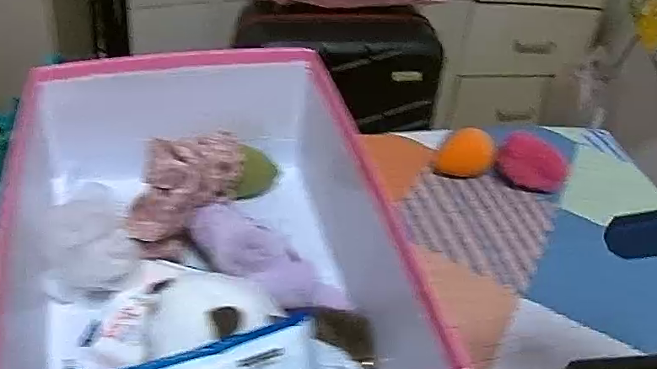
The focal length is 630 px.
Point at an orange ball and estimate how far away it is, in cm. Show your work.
Pixel: (465, 150)
Opposite edges: (435, 152), (494, 152)
Span in pixels = 494 - 435 = 59 px
Real span ≈ 5.0 cm
Distance = focal length × real span / span in pixels = 630 × 5.0 / 59 = 53.4 cm
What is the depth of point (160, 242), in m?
0.379
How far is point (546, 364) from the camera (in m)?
0.403
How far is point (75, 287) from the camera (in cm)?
36.1
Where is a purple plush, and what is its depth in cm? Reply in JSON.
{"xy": [247, 252], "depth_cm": 35.1}
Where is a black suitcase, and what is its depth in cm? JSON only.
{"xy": [354, 57], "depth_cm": 99.4}
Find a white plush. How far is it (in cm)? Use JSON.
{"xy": [203, 310], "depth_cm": 30.4}
